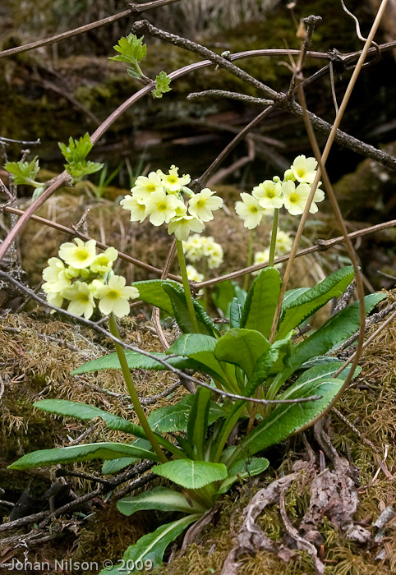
### How far is the flowering stem at pixel (x=135, y=393) from where the picture was taken?
A. 27cm
B. 49cm
B

### Quick one: depth of the flower cluster at pixel (x=171, y=203)?
A. 79cm
B. 20cm
C. 31cm
D. 50cm
D

### Estimate the distance between the camera and the wrinkled green leaf at pixel (x=134, y=363).
A. 52cm
B. 102cm
A

### Depth of the green leaf at pixel (x=81, y=454) from the viewer?
A. 90cm
B. 308cm
C. 49cm
D. 167cm
C

### Estimate how far from the lens the primrose plant at pixel (x=210, y=354) is.
A. 51cm
B. 100cm
A

### What's the spatial distance between the flowering stem at pixel (x=135, y=393) and the wrinkled green leaf at pixel (x=134, y=363)?
A. 3cm
B. 2cm
A

### The flower cluster at pixel (x=171, y=203) to the primrose plant at pixel (x=210, y=354), how far?
A. 10cm
B. 19cm
A

### What is the depth value of pixel (x=95, y=434)?
A. 59cm
B. 123cm
A

